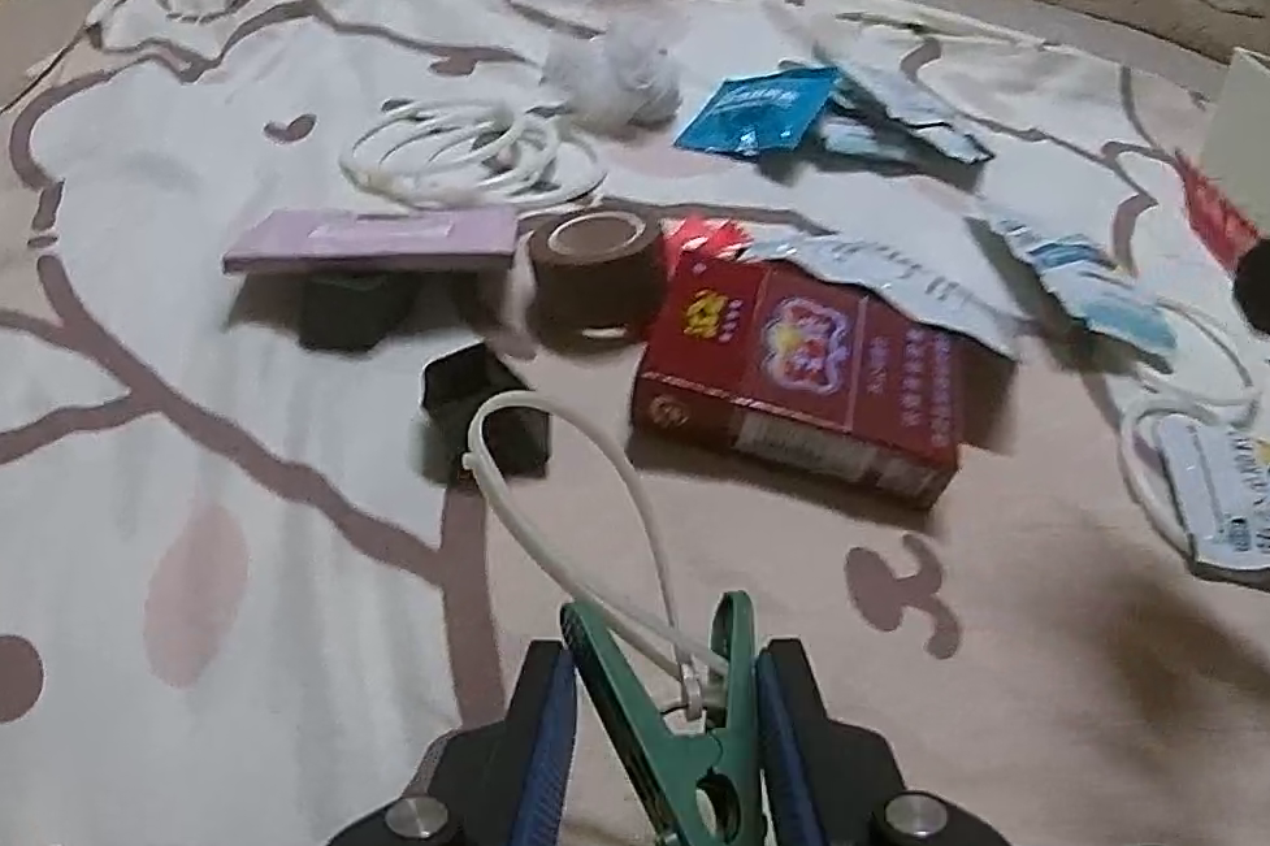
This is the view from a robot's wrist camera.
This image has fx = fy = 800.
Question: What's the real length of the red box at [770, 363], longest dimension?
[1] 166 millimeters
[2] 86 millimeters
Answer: 2

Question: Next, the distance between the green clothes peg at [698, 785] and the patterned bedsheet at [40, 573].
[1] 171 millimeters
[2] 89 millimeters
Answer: 1

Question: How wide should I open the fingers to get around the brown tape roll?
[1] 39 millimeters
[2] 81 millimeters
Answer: 1

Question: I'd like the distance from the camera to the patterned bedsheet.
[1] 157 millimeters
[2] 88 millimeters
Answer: 1

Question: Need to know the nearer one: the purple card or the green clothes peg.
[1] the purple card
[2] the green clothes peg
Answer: 2

